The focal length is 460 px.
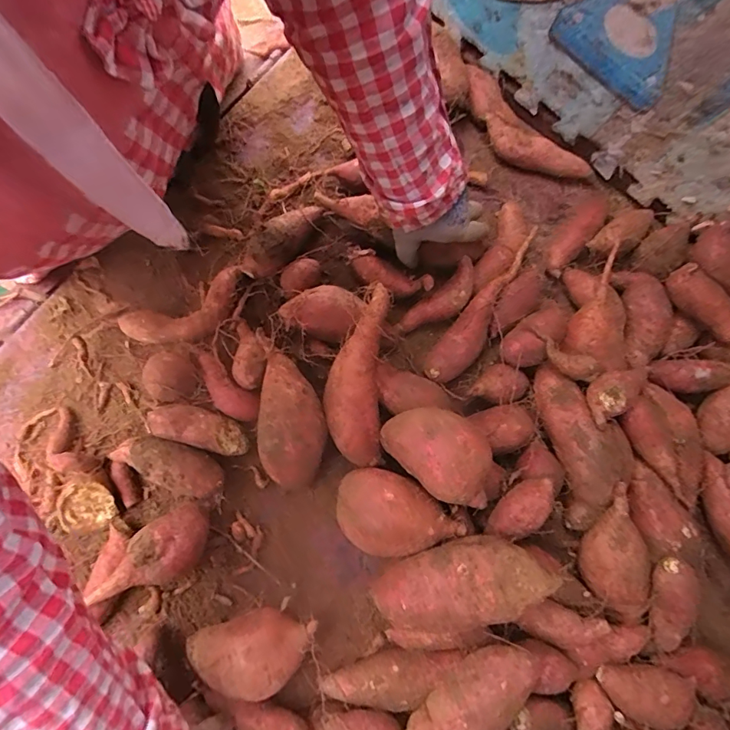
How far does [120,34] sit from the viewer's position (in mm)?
210

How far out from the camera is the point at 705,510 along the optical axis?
55.4 cm

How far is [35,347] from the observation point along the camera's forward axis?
0.554 metres

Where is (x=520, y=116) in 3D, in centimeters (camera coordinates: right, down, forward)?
(21.3, -34.0, 63.9)

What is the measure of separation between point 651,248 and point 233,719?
0.730 metres

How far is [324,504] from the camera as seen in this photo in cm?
54.5

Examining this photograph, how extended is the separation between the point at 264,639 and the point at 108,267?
0.475 meters

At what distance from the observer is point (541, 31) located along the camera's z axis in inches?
21.45

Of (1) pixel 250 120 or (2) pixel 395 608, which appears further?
(1) pixel 250 120

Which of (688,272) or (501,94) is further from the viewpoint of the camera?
(501,94)

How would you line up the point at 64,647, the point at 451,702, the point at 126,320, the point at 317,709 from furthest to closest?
the point at 126,320
the point at 317,709
the point at 451,702
the point at 64,647

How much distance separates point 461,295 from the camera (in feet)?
1.819

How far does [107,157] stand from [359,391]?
333 mm

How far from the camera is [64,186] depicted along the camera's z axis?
0.243 m

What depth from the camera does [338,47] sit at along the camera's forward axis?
1.120ft

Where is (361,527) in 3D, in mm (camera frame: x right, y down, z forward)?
(-4, 168, 466)

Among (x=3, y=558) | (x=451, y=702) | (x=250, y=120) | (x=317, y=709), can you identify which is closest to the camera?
(x=3, y=558)

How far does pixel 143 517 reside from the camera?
52.6cm

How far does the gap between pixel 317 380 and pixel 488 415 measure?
21.1 centimetres

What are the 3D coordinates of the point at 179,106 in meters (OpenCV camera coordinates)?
(-0.124, -0.171, 0.308)

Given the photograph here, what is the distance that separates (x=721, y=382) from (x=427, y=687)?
0.488 meters

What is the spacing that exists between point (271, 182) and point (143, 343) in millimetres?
265

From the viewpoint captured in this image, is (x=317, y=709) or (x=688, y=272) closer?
(x=317, y=709)
